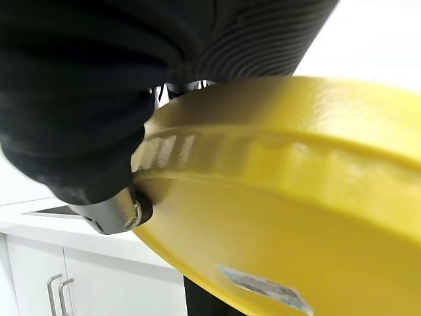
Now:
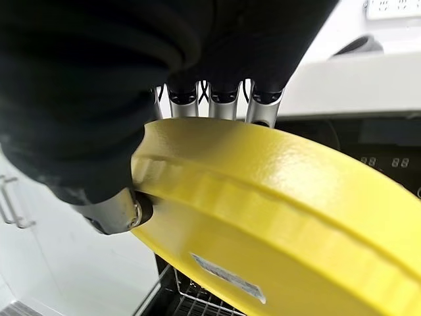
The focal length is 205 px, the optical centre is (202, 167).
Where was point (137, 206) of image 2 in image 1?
on the gripper
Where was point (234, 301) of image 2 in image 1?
out of view
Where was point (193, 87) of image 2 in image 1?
on the gripper
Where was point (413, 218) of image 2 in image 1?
out of view
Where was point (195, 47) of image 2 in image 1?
on the gripper
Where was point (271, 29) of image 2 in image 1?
on the gripper
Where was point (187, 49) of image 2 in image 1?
on the gripper
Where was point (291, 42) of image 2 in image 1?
on the gripper
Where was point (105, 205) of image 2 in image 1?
on the gripper
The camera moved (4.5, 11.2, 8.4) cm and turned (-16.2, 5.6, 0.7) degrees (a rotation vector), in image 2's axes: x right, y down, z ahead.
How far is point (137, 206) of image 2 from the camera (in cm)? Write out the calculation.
Match in image 1: it moves with the camera, so can't triangulate
Depth by eye ~ 9.2 cm
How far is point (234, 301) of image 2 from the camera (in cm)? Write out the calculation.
Match in image 1: out of view, so can't triangulate
Depth by eye ~ 17.9 cm
